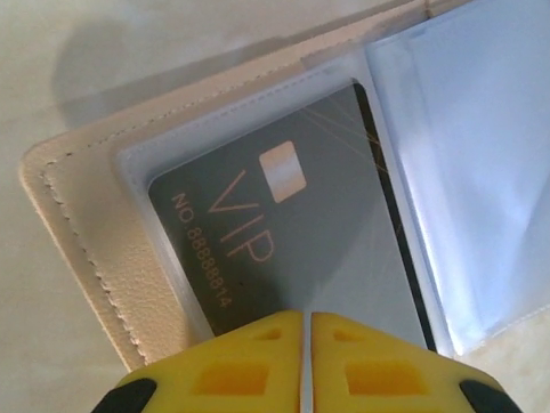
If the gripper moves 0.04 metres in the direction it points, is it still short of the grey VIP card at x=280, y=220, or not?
no
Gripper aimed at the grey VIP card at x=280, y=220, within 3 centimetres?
yes
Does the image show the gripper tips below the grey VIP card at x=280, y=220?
yes
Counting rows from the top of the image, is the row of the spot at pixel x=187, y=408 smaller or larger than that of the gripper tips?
larger
